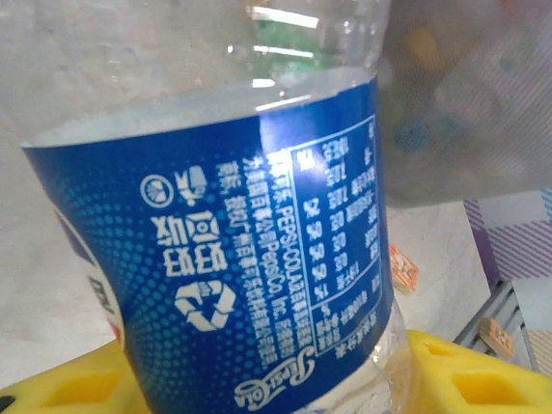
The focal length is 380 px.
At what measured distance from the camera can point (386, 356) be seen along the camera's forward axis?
70mm

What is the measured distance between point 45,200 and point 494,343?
21.33 inches

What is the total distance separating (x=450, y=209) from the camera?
0.507 metres

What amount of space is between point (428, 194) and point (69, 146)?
35.3cm

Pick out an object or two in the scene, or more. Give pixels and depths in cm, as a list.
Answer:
- bottle (257,268): 5.1 cm

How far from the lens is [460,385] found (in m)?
0.066

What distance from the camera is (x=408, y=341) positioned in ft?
0.255

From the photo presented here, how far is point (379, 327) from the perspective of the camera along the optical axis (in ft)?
0.225

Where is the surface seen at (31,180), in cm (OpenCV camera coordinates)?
(-13.5, -1.4, 20.9)

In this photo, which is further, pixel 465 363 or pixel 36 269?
pixel 36 269

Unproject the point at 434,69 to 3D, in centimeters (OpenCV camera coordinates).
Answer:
(12.2, -10.5, 28.9)

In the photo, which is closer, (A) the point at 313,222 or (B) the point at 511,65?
(A) the point at 313,222

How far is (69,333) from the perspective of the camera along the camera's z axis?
206mm

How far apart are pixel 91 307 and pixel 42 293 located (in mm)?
26

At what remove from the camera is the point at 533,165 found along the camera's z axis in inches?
10.85

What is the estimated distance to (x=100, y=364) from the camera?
7.1cm

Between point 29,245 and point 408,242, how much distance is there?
1.198 feet

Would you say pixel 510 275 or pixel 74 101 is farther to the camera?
pixel 510 275
